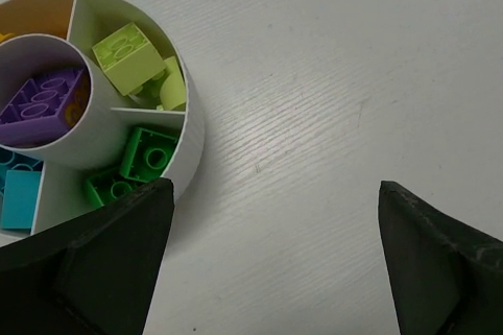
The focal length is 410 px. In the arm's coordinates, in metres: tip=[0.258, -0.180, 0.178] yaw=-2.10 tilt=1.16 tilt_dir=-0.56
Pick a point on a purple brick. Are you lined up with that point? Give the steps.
Purple brick: pixel (38, 102)
Where the gripper would land if it went straight down: (267, 222)
Error right in the picture ≈ -0.120 m
Error up in the picture ≈ 0.051 m
Picture right, in the arm's axes = (cos(yaw), sin(yaw)) = (cos(-2.10), sin(-2.10)) = (-0.505, -0.863)
Picture up, in the arm's axes = (-sin(yaw), cos(yaw)) = (0.863, -0.505)
Move = error right × picture right + error up × picture up = -0.120 × (-0.505, -0.863) + 0.051 × (0.863, -0.505) = (0.105, 0.078) m
Goal = tip + move = (0.258, -0.180) + (0.105, 0.078) = (0.363, -0.102) m
Length of the move = √(0.105² + 0.078²) = 0.131 m
Lined up (within 0.02 m)? 0.131 ≥ 0.02, so no
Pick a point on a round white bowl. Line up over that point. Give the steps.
Round white bowl: pixel (194, 134)
Where the gripper would land if it went straight down: (267, 222)
Error right in the picture ≈ -0.048 m
Error up in the picture ≈ 0.050 m
Picture right, in the arm's axes = (cos(yaw), sin(yaw)) = (cos(-2.10), sin(-2.10)) = (-0.505, -0.863)
Picture up, in the arm's axes = (-sin(yaw), cos(yaw)) = (0.863, -0.505)
Move = error right × picture right + error up × picture up = -0.048 × (-0.505, -0.863) + 0.050 × (0.863, -0.505) = (0.067, 0.016) m
Goal = tip + move = (0.258, -0.180) + (0.067, 0.016) = (0.325, -0.164) m
Length of the move = √(0.067² + 0.016²) = 0.069 m
Lined up before the move (within 0.02 m)? 0.069 ≥ 0.02, so no
